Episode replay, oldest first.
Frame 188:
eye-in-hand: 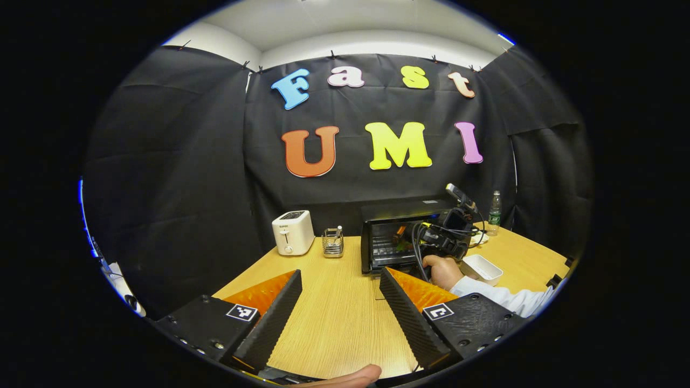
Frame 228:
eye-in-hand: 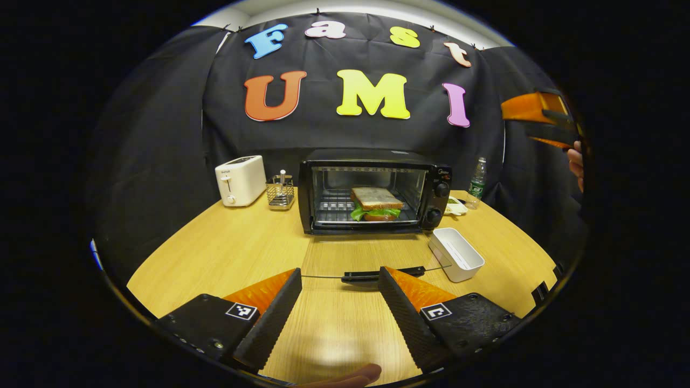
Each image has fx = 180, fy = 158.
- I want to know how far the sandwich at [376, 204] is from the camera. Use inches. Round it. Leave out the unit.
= 15
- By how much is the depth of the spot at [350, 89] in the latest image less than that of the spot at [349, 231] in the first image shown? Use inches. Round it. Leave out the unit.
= 10
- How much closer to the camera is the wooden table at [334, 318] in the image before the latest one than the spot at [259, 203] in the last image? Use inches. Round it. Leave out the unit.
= 11
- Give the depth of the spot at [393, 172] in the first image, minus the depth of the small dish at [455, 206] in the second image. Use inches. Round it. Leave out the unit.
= 12
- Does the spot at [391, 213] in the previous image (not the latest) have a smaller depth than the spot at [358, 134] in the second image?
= Yes.
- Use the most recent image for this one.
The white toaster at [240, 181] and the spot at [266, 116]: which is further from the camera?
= spot at [266, 116]
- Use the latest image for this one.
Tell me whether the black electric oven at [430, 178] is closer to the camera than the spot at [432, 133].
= Yes.
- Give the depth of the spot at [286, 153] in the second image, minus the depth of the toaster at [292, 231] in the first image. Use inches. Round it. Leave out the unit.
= 4
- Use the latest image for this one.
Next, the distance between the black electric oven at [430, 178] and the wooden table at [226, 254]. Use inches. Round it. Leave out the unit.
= 19
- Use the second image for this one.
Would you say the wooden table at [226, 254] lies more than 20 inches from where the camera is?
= No.
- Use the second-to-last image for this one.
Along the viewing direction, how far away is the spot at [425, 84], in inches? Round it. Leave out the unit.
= 30
